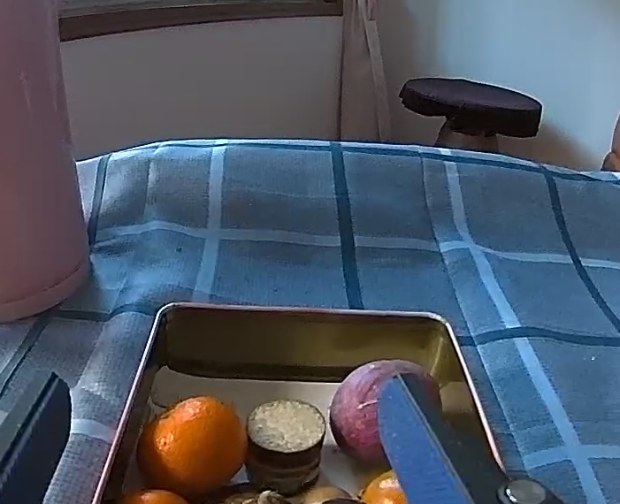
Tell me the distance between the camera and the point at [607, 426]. 26.8 cm
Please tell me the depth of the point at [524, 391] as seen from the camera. 29.5 cm
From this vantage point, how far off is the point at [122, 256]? 39.3 cm
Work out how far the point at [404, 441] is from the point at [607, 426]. 23.0 cm
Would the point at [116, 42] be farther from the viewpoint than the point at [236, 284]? yes
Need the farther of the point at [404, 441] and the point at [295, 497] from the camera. the point at [295, 497]
